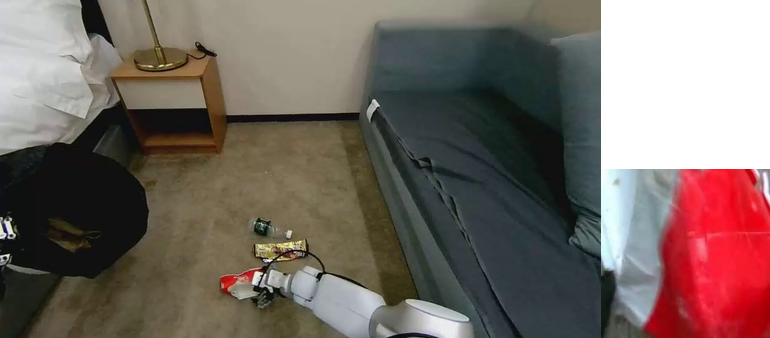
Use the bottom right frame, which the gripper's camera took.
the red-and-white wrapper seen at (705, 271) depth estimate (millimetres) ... 111
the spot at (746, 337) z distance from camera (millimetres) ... 119
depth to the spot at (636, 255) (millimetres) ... 117
